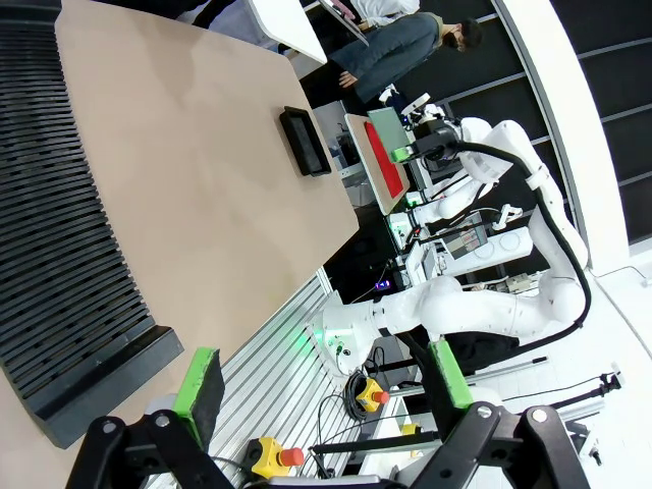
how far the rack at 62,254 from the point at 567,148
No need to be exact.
Straight line: 5.0m.

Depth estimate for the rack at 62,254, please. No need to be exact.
I'd estimate 0.3m.

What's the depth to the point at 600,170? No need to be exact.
Close to 3.7m.

